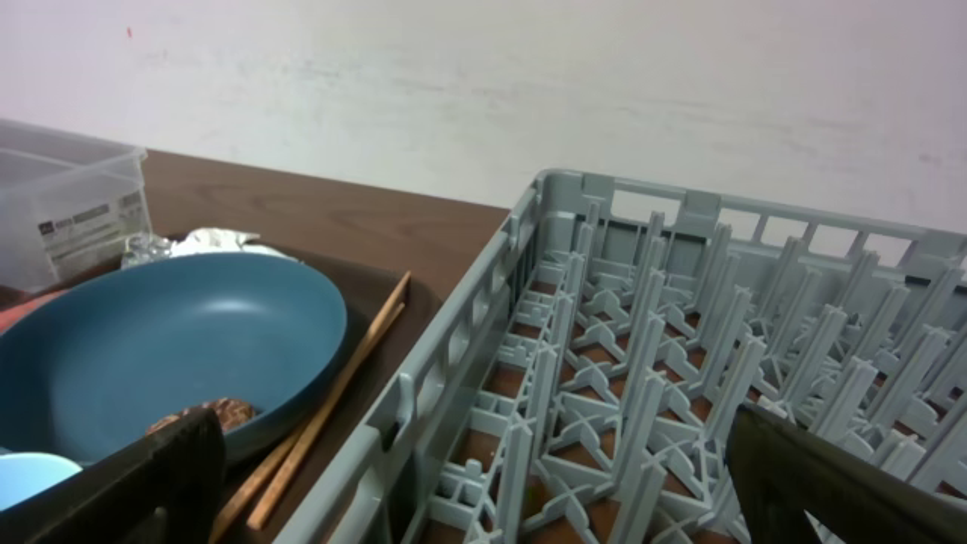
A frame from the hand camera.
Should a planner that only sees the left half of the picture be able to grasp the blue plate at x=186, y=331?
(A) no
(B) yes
B
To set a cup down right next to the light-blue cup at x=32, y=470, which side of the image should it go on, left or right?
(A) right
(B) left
B
